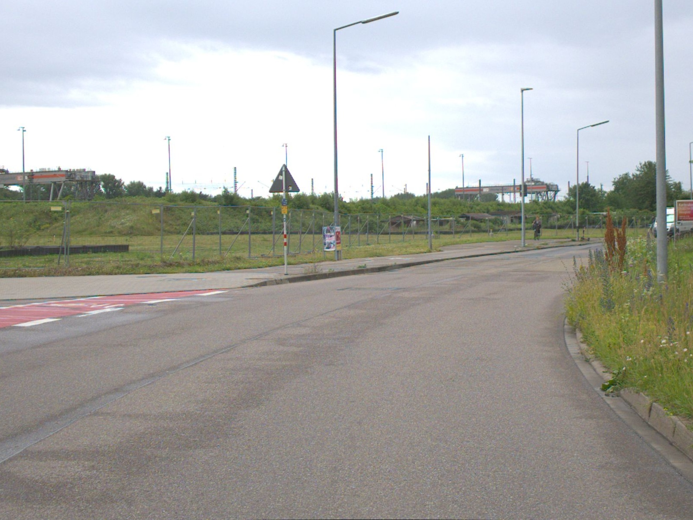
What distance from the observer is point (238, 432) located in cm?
1014

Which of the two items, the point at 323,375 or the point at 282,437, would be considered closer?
the point at 282,437

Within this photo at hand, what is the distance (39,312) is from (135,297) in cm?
385

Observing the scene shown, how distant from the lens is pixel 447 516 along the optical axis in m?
7.22

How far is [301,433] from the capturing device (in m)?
10.0

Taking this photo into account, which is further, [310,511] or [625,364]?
[625,364]

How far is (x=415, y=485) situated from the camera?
8029mm

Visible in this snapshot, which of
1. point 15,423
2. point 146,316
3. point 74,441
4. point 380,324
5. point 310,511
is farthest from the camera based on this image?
point 146,316

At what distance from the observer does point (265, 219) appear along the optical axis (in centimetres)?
5343

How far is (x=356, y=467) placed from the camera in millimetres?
8702

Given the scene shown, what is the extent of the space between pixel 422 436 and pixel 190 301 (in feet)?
48.8

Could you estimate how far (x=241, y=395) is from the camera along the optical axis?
11942 millimetres

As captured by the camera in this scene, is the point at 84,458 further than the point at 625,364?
No

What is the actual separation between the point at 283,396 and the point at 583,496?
15.0ft

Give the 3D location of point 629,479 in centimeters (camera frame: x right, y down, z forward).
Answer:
(161, 123, 839)

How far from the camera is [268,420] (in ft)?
34.8

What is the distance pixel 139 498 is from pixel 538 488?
2126 millimetres

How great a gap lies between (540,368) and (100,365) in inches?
169

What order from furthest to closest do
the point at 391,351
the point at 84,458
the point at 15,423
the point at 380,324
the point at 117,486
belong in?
the point at 380,324, the point at 391,351, the point at 15,423, the point at 84,458, the point at 117,486

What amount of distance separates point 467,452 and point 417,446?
1.53 feet

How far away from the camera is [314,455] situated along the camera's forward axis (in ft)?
29.7

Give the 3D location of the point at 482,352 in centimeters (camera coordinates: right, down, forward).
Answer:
(146, 99, 1591)

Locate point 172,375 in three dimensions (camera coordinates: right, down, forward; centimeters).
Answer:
(-158, 104, 1355)
